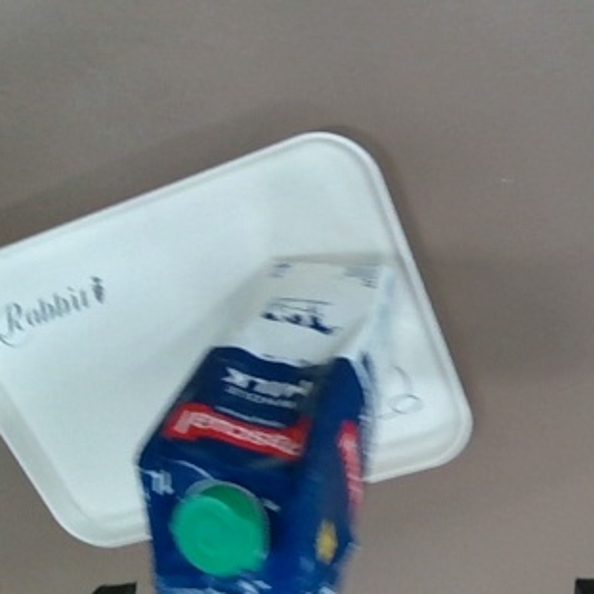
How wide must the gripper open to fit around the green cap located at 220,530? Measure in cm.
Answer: 3.1
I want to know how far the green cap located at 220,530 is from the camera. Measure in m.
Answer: 0.244
